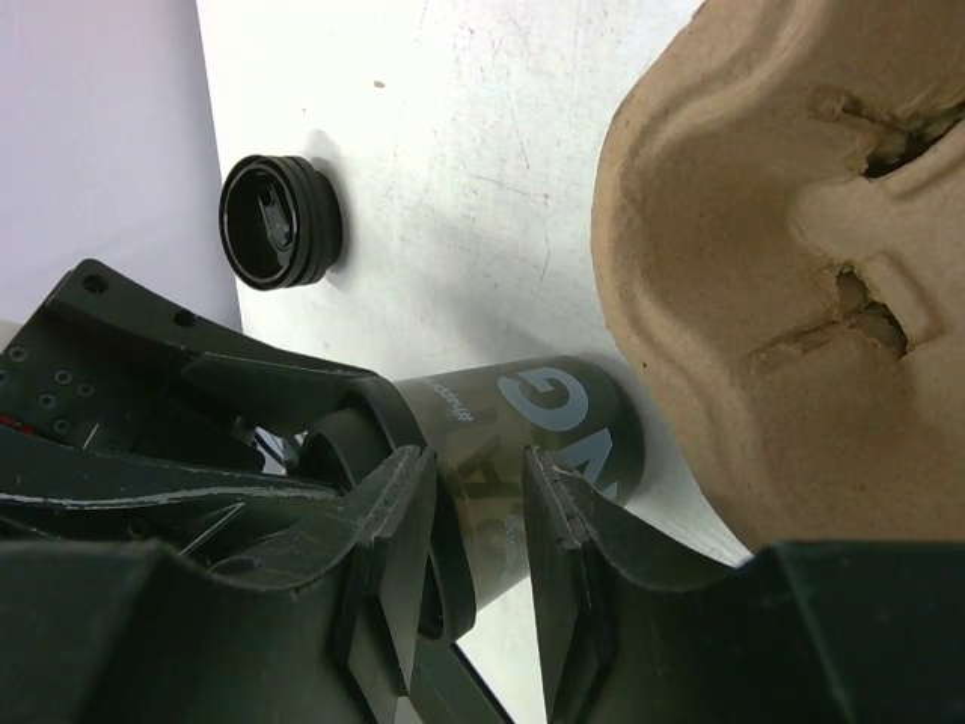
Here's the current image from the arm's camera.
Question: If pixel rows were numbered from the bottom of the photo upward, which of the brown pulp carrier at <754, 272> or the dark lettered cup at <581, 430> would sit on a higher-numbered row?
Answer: the brown pulp carrier

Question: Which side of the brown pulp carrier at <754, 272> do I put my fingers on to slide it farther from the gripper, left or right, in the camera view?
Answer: left

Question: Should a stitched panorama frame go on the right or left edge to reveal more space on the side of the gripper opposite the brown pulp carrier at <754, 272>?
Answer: left

